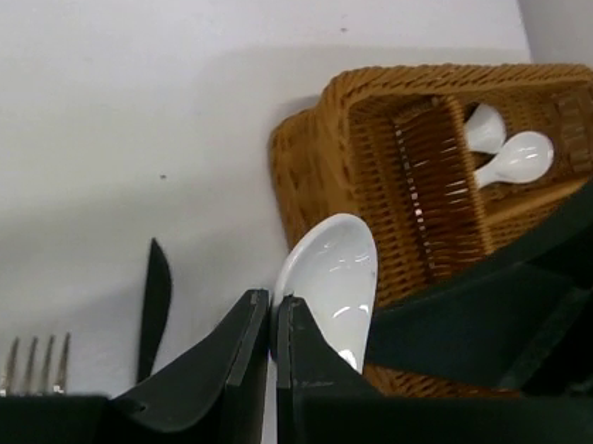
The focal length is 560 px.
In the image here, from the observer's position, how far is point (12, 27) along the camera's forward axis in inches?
9.48

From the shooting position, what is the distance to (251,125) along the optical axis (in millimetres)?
321

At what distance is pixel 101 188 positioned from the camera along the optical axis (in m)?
0.256

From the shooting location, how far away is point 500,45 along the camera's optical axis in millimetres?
544

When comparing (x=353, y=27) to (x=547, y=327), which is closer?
(x=547, y=327)

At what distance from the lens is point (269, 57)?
339 millimetres

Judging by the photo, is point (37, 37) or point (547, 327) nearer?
point (547, 327)

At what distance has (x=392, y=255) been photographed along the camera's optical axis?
0.375 m

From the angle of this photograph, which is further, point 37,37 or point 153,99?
point 153,99

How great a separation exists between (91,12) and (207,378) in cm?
23.4

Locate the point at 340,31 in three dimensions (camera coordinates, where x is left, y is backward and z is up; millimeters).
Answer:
(-30, -387, 131)

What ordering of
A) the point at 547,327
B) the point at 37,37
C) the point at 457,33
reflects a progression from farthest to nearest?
the point at 457,33, the point at 37,37, the point at 547,327

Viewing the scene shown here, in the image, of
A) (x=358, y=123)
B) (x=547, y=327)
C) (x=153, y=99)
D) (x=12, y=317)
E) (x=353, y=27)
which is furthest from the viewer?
(x=353, y=27)

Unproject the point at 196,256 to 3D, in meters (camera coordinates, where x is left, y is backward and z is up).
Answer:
(0.051, -0.283, -0.018)

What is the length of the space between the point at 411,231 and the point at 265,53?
157 mm

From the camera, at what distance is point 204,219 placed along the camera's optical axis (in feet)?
0.950

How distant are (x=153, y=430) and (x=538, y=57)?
71.2 centimetres

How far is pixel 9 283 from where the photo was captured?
0.223m

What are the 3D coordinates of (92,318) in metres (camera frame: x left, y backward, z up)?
(0.090, -0.243, -0.043)

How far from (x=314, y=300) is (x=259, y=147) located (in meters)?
0.177

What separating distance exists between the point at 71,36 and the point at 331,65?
0.174m

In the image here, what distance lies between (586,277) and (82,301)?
0.199m

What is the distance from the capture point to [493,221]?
0.369 m
